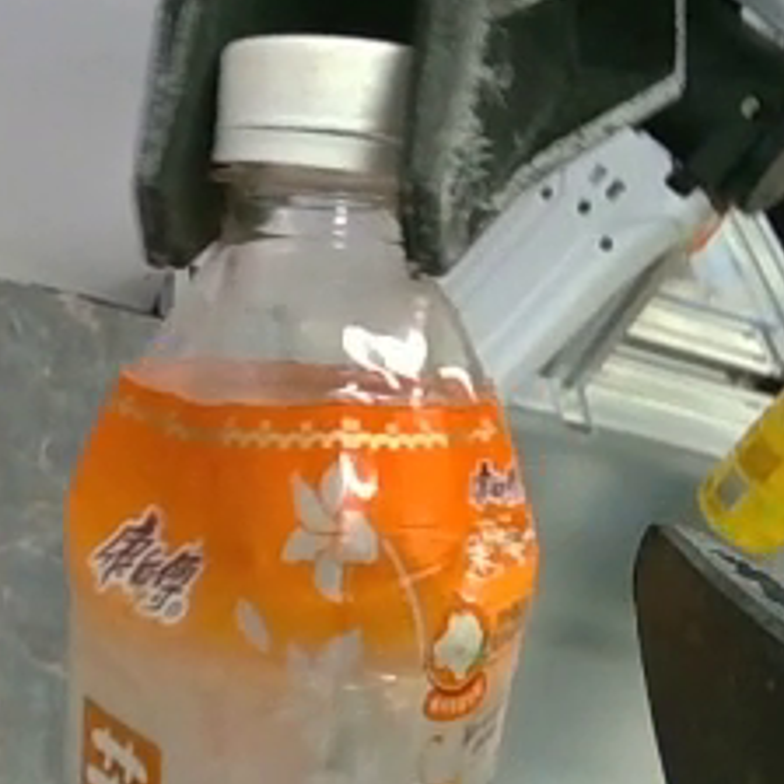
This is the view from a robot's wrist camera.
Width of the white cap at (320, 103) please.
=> 2.3 centimetres
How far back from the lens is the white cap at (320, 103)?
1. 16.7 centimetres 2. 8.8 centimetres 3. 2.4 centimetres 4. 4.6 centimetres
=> 1. 16.7 centimetres
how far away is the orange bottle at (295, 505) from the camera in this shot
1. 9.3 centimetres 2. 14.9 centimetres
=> 2. 14.9 centimetres
